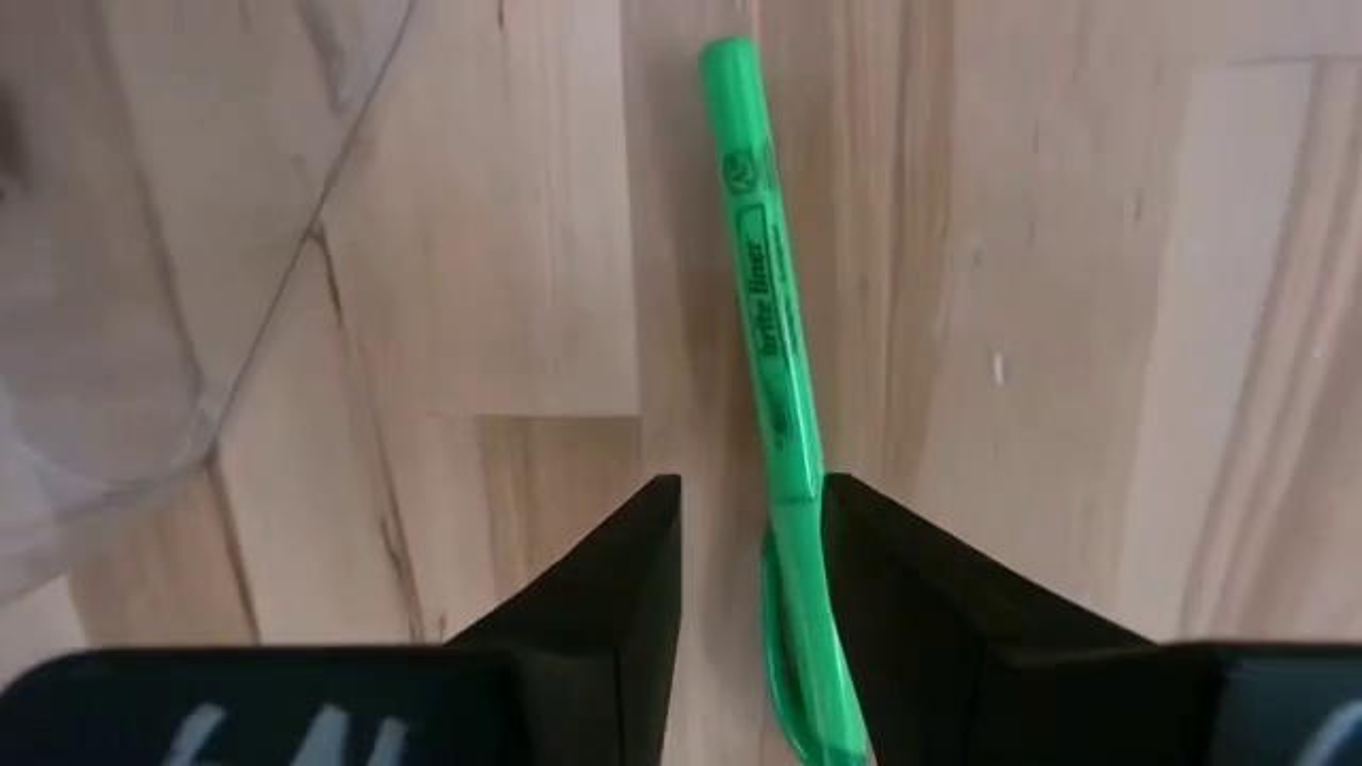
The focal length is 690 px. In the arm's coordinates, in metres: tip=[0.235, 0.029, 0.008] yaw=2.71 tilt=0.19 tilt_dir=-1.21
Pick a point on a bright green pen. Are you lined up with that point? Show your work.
Bright green pen: pixel (762, 320)
Where the gripper would land: (762, 474)
Error right in the image ≈ 0.000 m
Error up in the image ≈ 0.027 m
Image right, in the arm's axes = (cos(yaw), sin(yaw)) = (cos(2.71), sin(2.71)) = (-0.908, 0.418)
Image up, in the arm's axes = (-sin(yaw), cos(yaw)) = (-0.418, -0.908)
Move = error right × image right + error up × image up = 0.000 × (-0.908, 0.418) + 0.027 × (-0.418, -0.908) = (-0.011, -0.025) m
New position = tip + move = (0.235, 0.029) + (-0.011, -0.025) = (0.224, 0.004) m
Distance to move = √((-0.011)² + (-0.025)²) = 0.027 m
Lined up (within 0.02 m)? 0.027 ≥ 0.02, so no
